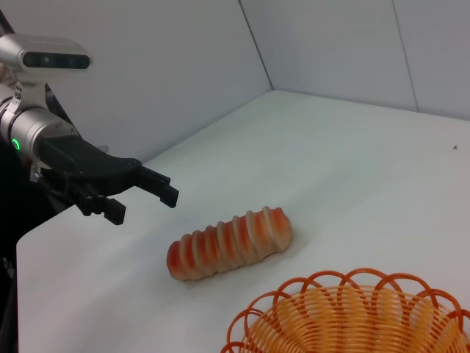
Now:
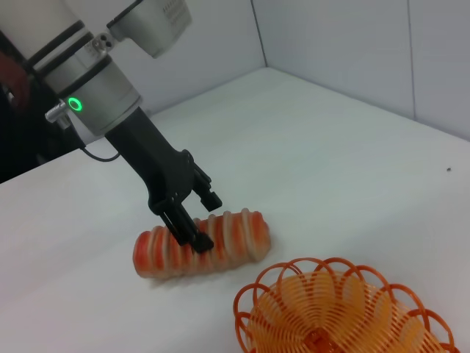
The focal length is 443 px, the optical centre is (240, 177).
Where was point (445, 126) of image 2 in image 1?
[445, 113]
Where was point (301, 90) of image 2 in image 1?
[307, 104]
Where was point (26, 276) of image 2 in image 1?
[69, 298]
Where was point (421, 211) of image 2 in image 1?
[431, 188]
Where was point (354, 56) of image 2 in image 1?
[351, 63]
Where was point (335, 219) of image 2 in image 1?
[351, 207]
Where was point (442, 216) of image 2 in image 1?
[451, 189]
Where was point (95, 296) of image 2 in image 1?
[134, 305]
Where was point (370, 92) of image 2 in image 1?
[371, 94]
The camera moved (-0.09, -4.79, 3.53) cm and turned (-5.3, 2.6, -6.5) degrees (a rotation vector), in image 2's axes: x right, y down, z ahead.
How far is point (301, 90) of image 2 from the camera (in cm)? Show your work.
Match in image 1: (307, 104)
Lens distortion: small
With the camera's turn undone = (307, 104) rotated by (5.3, -2.6, 6.5) degrees = (298, 69)
Parallax in y = 69 − 90 = -21 px
Pixels from centre = 69 − 177 = -108 px
Depth = (focal length × move down − pixels from centre × move ahead) ÷ parallax = (443 × (-4.79) − (-108) × 3.53) ÷ (-21) = (-2121.97 − (-381.24)) ÷ (-21) = -1740.73 ÷ (-21) = 82.9 cm
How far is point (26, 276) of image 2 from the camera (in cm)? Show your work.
Match in image 1: (69, 298)
Lens distortion: small
With the camera's turn undone = (69, 298) rotated by (5.3, -2.6, 6.5) degrees = (39, 236)
Parallax in y = 236 − 276 = -40 px
Pixels from centre = 236 − 177 = 59 px
Depth = (focal length × move down − pixels from centre × move ahead) ÷ parallax = (443 × (-4.79) − 59 × 3.53) ÷ (-40) = (-2121.97 − 208.27) ÷ (-40) = -2330.24 ÷ (-40) = 58.3 cm
